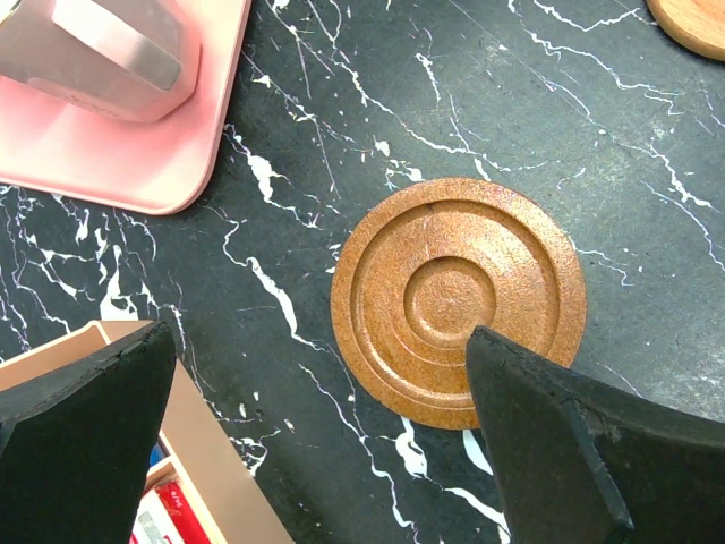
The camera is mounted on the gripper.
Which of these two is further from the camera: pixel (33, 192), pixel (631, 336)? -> Pixel (33, 192)
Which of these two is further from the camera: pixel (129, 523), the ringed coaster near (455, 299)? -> The ringed coaster near (455, 299)
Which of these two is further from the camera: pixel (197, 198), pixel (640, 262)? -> Pixel (197, 198)
